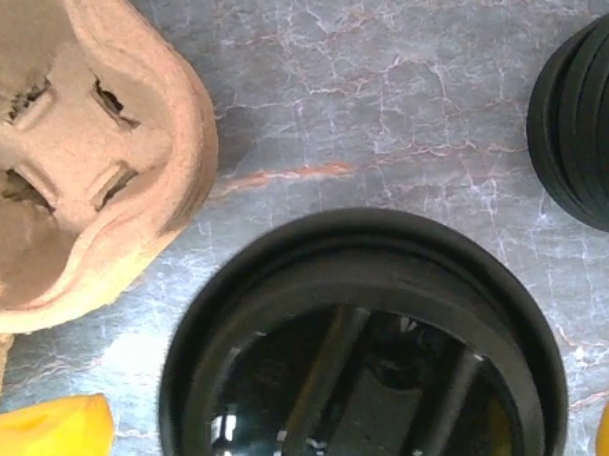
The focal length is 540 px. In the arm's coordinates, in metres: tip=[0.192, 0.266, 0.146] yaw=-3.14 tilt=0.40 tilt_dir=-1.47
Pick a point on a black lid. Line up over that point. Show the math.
Black lid: at (363, 397)
Where the gripper would land: (359, 398)
Error right in the picture ≈ 0.000 m
Error up in the picture ≈ 0.001 m
Picture right, in the arm's axes = (cos(yaw), sin(yaw)) = (cos(-3.14), sin(-3.14)) = (-1.000, -0.002)
Picture up, in the arm's axes = (-sin(yaw), cos(yaw)) = (0.002, -1.000)
Move = error right × picture right + error up × picture up = 0.000 × (-1.000, -0.002) + 0.001 × (0.002, -1.000) = (0.000, -0.001) m
Goal = tip + move = (0.192, 0.266) + (0.000, -0.001) = (0.192, 0.265) m
Length of the move = √(0.000² + (-0.001)²) = 0.001 m
Lined up to begin with (within 0.02 m)? 0.001 < 0.02, so yes
